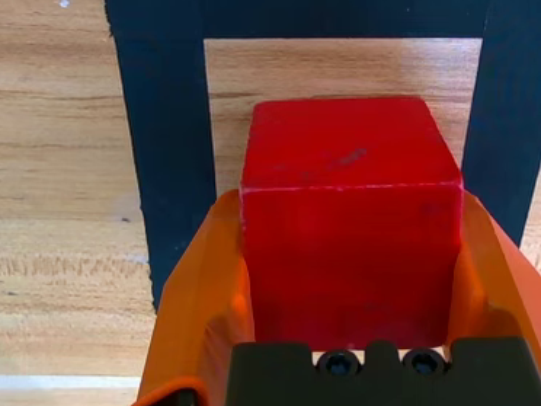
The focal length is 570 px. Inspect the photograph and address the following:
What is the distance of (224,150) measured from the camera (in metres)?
0.142

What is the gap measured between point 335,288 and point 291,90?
0.047 meters

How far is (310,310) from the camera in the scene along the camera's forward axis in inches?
4.72

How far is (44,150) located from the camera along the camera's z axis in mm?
145

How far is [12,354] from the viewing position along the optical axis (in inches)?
7.27

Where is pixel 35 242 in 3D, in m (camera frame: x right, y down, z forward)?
(-0.064, 0.011, 0.161)

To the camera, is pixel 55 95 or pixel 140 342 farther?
pixel 140 342

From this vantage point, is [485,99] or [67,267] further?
[67,267]

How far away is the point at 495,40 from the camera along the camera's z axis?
0.123 m

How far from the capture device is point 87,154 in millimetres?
145

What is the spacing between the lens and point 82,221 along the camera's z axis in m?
0.156

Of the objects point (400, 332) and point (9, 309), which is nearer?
point (400, 332)

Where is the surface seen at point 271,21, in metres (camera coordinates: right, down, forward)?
(0.000, -0.040, 0.124)

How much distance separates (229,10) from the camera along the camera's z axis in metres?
0.124

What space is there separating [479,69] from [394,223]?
46 millimetres

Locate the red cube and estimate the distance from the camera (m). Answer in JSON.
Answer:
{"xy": [349, 224], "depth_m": 0.109}

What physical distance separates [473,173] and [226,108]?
0.209ft
